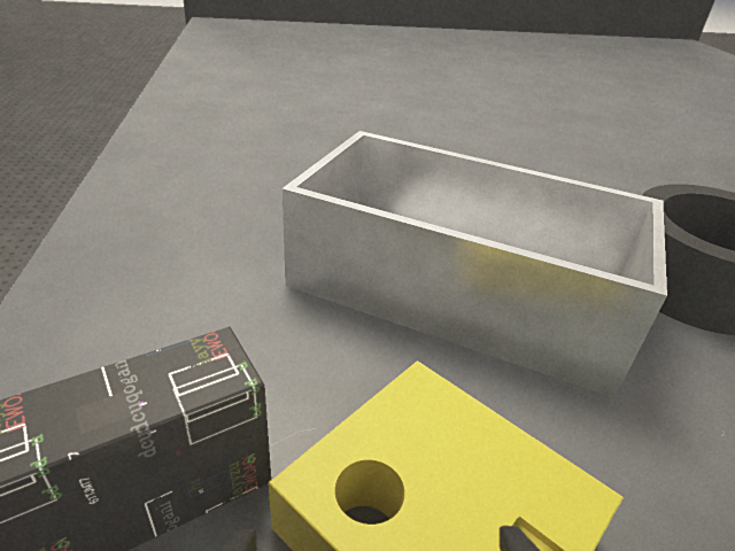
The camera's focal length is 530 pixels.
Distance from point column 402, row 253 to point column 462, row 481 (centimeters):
12.2 cm
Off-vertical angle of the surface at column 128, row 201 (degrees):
90 deg
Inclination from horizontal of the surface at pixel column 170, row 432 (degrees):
90 deg
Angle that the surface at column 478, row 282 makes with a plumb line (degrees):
0 deg
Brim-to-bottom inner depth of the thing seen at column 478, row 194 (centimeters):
6.1 cm
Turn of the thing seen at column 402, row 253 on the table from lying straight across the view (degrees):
24 deg
